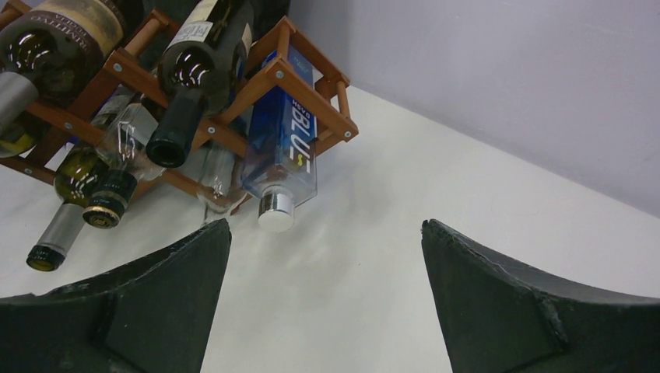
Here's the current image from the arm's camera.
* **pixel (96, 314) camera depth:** 6.4 cm
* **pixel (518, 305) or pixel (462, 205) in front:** Pixel (518, 305)
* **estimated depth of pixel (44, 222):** 45.3 cm
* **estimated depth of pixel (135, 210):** 47.9 cm
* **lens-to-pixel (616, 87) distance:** 51.2 cm
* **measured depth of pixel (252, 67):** 43.7 cm
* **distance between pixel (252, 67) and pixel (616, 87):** 54.6 cm
